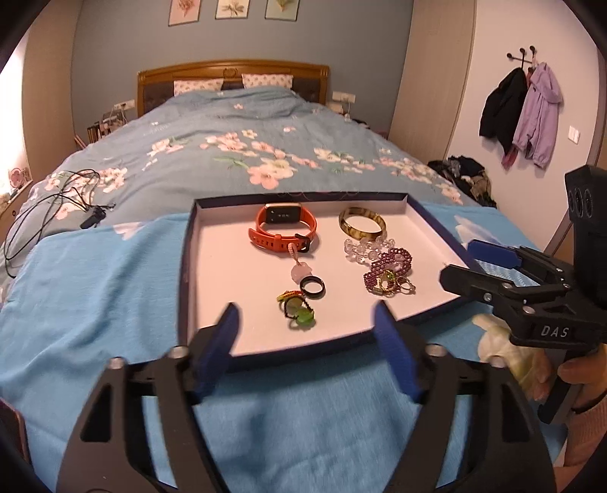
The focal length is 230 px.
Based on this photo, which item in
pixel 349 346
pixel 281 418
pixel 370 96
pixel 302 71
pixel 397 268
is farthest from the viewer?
pixel 370 96

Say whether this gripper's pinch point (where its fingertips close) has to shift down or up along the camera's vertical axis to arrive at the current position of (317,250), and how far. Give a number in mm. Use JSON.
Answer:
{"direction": "up", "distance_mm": 29}

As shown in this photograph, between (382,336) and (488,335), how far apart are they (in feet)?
0.608

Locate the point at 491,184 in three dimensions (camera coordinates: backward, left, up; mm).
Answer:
(-1272, -1362, 443)

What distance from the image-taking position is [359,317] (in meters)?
0.186

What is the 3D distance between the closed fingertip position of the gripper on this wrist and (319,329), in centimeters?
5.4

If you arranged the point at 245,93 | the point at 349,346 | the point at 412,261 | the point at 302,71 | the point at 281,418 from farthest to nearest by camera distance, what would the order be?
the point at 302,71, the point at 245,93, the point at 412,261, the point at 349,346, the point at 281,418

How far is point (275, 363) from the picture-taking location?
0.140 m

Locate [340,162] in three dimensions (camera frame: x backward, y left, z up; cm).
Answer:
(-77.1, -12.0, 28.5)

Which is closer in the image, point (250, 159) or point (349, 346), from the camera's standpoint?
point (349, 346)

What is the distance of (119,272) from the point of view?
17.0 cm

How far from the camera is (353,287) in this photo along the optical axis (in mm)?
211

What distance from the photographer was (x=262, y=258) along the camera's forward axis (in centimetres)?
22.4

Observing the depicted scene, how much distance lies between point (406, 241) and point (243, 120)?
0.985 metres

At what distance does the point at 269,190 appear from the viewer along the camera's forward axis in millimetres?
456

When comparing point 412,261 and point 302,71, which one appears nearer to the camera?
point 412,261

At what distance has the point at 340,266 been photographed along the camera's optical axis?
23.1cm

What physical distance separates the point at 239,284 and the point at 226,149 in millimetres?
481

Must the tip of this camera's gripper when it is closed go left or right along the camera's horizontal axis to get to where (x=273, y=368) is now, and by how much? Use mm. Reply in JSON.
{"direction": "left", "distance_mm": 22}

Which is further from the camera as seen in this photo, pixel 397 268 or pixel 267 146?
pixel 267 146

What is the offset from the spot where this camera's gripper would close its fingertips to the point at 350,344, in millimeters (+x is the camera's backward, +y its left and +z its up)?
(-21, -31, -35)

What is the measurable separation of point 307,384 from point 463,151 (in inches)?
80.16

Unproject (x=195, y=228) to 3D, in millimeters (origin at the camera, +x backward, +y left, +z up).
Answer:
(-227, 116, 16)

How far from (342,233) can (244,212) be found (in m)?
0.116

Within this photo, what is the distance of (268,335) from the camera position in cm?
16.4

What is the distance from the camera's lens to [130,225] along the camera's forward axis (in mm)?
233

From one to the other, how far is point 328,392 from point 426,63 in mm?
2606
